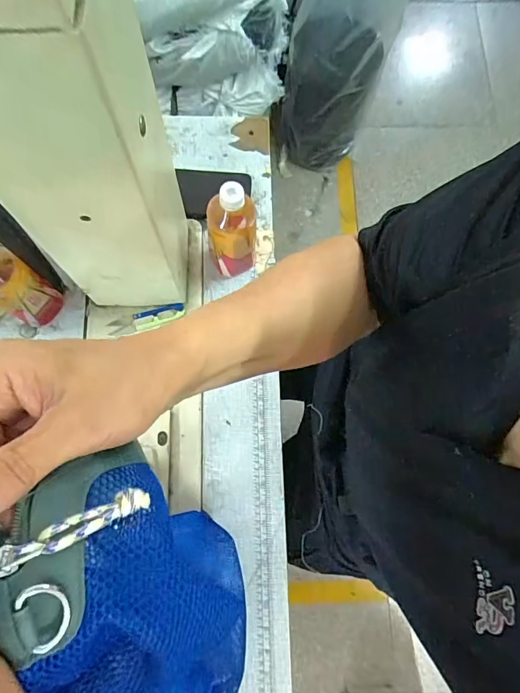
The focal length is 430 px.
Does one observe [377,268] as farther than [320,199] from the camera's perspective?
No

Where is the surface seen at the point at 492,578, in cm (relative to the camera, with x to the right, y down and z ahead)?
(12.9, 12.9, 24.3)

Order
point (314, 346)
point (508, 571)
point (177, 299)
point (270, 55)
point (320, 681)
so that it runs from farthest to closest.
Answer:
point (320, 681) → point (270, 55) → point (177, 299) → point (314, 346) → point (508, 571)

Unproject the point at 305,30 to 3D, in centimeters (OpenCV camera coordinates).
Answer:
(11.3, -80.1, 106.8)

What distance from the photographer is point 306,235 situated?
1.536m

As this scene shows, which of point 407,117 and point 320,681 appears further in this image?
point 407,117

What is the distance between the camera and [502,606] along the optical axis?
0.232 meters

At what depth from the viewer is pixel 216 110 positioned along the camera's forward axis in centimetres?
124.7

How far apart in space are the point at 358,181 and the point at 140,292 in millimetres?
1192

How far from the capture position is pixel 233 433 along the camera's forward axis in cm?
62.2

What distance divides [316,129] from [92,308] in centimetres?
104.0

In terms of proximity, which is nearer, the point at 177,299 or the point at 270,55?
the point at 177,299

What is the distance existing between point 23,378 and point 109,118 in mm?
206

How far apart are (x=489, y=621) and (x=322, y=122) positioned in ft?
4.442

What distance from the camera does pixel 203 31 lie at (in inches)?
40.20

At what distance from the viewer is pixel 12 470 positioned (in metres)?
0.176

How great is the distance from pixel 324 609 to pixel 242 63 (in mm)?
1525

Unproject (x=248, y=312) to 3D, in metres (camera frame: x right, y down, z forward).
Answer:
(-0.008, -0.023, 0.280)

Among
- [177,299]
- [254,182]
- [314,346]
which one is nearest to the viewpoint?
[314,346]

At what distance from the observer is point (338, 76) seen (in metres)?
1.115

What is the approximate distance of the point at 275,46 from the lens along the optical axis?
40.86 inches

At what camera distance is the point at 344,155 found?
4.983 feet

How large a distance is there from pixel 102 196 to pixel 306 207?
52.09 inches
